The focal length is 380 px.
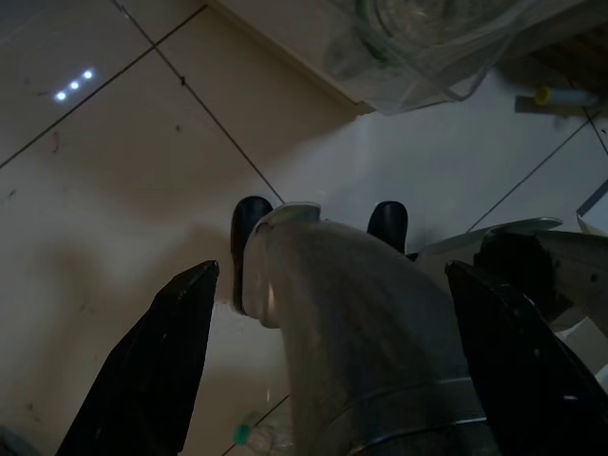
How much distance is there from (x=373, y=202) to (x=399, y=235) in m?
0.069

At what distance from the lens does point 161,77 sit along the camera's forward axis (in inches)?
21.35

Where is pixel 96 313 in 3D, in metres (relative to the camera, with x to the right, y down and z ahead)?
(-0.311, 0.124, 0.559)

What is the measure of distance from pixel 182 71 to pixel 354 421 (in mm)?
564

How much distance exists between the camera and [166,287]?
0.307 ft

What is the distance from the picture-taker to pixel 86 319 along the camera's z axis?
21.94 inches

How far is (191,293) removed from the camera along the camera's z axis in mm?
93

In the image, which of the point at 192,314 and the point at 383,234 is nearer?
the point at 192,314

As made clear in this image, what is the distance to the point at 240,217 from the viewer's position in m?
0.578

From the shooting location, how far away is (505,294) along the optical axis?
87mm

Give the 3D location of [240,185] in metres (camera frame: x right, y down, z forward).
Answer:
(-0.100, -0.068, 0.583)

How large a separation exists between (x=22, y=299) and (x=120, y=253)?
14.9cm

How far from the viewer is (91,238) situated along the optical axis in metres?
0.548

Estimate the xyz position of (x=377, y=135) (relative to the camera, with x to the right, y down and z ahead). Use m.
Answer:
(0.115, -0.153, 0.613)

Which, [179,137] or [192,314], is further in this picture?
[179,137]

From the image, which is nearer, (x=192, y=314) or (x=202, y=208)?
(x=192, y=314)

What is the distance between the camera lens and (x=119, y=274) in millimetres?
560

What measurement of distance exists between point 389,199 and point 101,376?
0.609 meters

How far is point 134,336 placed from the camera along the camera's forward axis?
79 millimetres

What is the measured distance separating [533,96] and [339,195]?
39.9 centimetres

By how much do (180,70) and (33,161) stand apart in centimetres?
24.2
